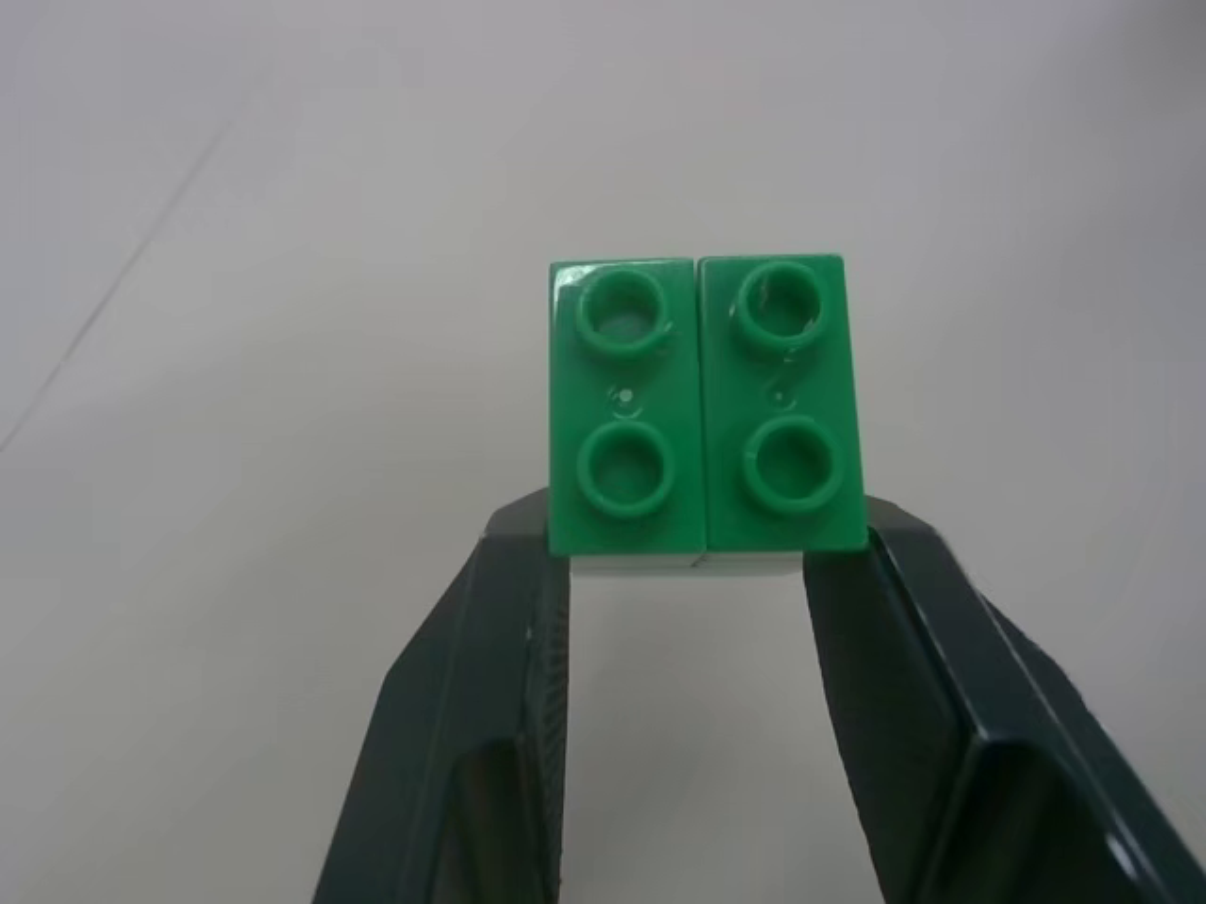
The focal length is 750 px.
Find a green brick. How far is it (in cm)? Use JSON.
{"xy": [626, 428], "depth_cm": 7.4}
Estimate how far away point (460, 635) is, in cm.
6.7
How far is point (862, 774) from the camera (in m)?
0.079
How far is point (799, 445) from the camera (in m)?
0.075
